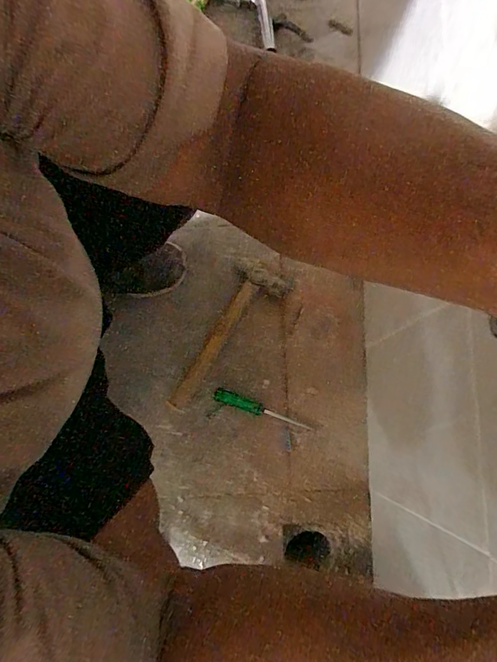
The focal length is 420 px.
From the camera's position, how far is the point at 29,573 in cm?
22.2

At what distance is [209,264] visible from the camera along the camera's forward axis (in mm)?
811

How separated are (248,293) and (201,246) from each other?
5.08 inches

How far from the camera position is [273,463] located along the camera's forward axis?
74.8 cm

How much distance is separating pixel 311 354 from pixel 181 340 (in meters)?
0.24

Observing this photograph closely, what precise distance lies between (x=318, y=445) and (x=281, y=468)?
7.6cm

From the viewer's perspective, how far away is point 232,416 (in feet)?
2.48

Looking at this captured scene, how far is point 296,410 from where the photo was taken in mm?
760

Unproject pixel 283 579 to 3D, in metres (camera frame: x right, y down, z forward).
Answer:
(0.023, 0.161, 0.272)

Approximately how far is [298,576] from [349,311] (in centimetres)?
57.9

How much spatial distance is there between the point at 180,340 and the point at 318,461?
1.089ft

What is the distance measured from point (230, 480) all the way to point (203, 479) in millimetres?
48

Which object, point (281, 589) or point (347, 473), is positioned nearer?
point (281, 589)

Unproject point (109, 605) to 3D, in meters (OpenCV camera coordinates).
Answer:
(-0.077, 0.153, 0.234)

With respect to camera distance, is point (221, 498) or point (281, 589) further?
point (221, 498)

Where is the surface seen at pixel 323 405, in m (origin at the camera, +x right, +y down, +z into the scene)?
(0.136, 0.135, 0.768)

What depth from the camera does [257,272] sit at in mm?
808

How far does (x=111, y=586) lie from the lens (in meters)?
0.25

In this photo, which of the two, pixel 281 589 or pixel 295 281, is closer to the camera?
pixel 281 589

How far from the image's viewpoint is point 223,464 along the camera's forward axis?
74.9cm

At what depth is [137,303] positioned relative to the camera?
2.566ft
